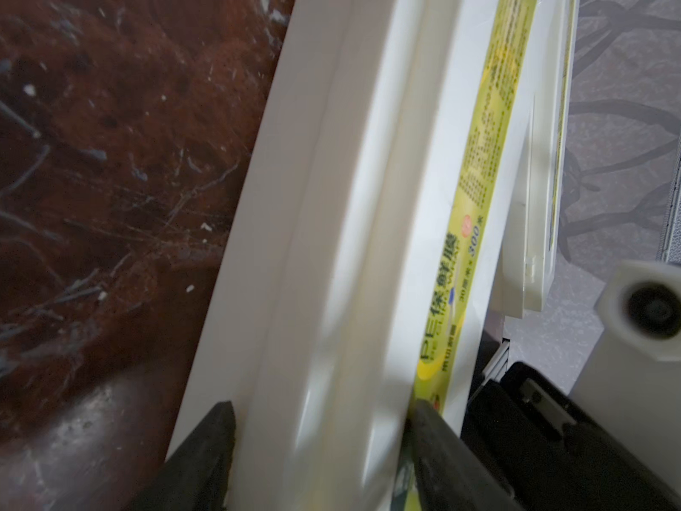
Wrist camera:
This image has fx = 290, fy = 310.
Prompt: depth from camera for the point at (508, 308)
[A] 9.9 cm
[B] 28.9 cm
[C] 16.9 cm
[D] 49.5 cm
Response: B

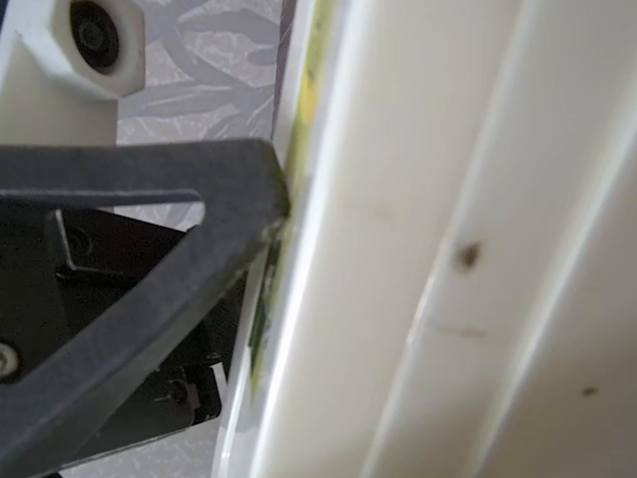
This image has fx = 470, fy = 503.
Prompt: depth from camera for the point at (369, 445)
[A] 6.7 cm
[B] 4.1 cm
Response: A

